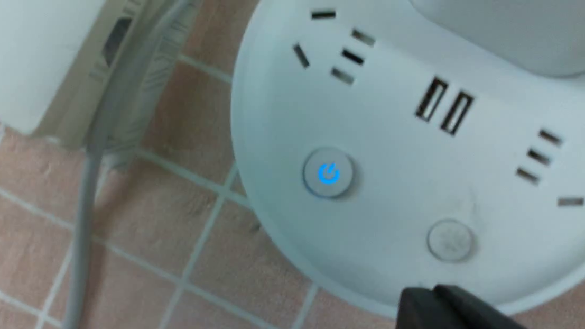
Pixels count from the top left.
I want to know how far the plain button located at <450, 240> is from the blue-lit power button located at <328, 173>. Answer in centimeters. Around 4.4 cm.
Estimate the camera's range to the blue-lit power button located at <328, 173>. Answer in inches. Depth: 6.2 in.
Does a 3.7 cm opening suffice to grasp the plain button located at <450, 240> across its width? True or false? True
